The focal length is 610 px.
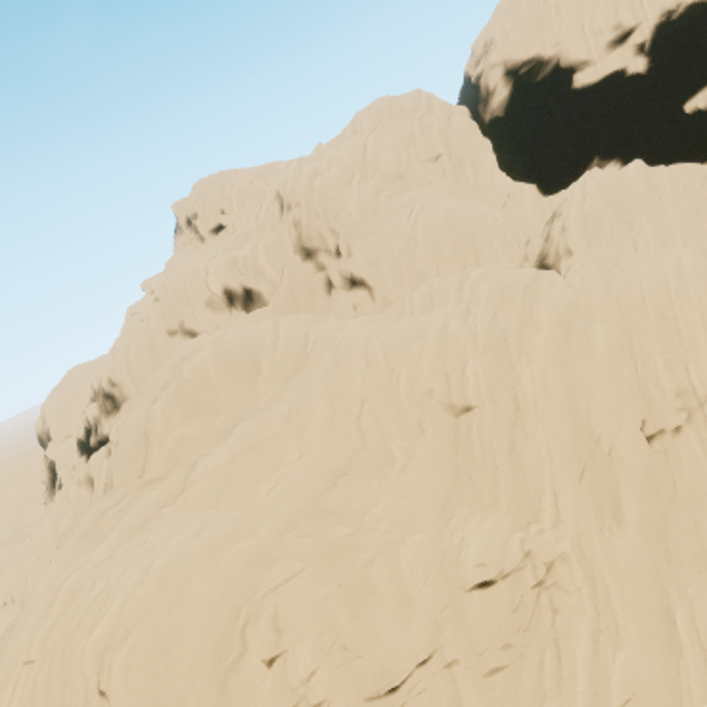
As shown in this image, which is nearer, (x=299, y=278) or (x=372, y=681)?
(x=372, y=681)

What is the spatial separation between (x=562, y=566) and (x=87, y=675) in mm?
15334

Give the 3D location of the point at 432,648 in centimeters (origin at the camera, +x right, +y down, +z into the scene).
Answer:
(232, 872, 1914)

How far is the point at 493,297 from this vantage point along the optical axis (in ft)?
99.0

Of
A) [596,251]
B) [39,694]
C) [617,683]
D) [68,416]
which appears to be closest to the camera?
[39,694]

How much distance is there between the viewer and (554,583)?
22.2 m

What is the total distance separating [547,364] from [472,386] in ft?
10.6

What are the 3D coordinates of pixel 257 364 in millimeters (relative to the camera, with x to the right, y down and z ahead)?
(-4470, 421, 28400)

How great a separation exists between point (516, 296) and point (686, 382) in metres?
8.10

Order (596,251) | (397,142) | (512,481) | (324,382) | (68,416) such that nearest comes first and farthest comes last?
1. (512,481)
2. (324,382)
3. (596,251)
4. (397,142)
5. (68,416)

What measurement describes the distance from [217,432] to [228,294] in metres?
20.4

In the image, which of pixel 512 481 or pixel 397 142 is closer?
pixel 512 481

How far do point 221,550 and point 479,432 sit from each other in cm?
1157

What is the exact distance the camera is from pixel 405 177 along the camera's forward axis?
4755 centimetres

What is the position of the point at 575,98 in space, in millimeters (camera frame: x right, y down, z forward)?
(17427, -20184, 47329)

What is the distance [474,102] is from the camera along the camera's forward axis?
2176 inches

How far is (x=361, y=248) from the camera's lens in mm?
39455

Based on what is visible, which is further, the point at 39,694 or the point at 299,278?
the point at 299,278

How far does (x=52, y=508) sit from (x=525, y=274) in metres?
55.8

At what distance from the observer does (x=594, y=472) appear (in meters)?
25.1

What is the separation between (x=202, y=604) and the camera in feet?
56.1

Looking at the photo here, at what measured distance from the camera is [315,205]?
42468mm

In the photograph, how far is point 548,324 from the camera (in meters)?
27.9
